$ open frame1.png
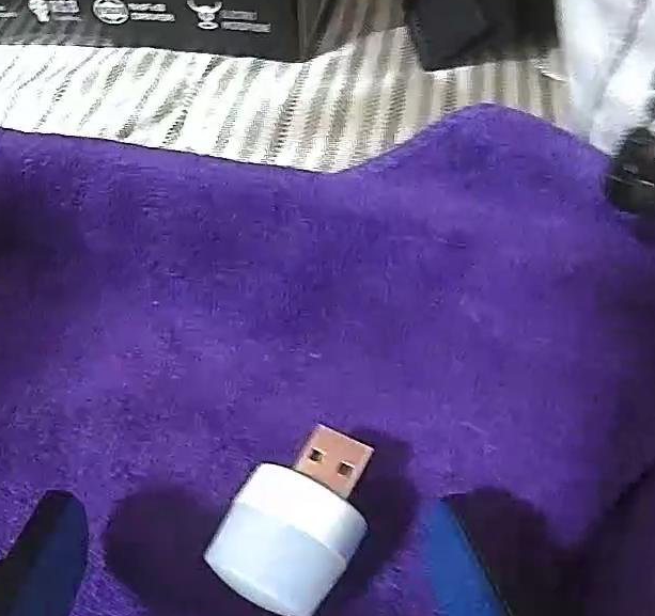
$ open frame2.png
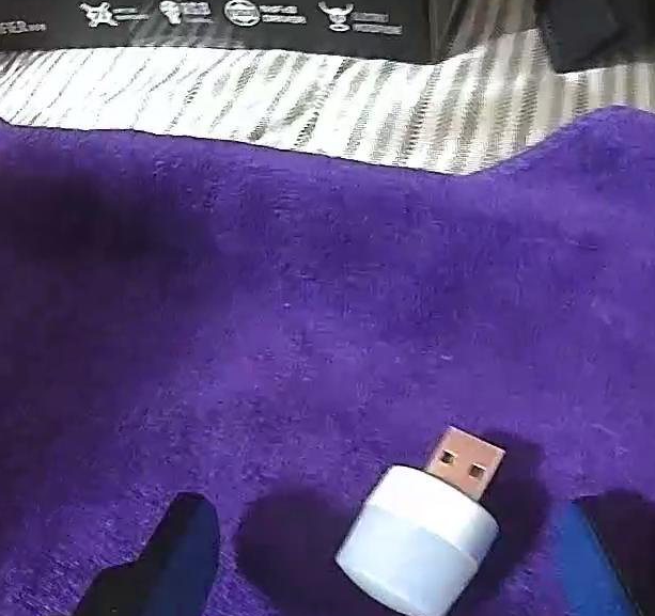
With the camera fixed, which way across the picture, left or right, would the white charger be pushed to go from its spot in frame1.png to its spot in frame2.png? right
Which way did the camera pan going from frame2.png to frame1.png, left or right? right
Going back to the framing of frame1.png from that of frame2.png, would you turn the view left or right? right
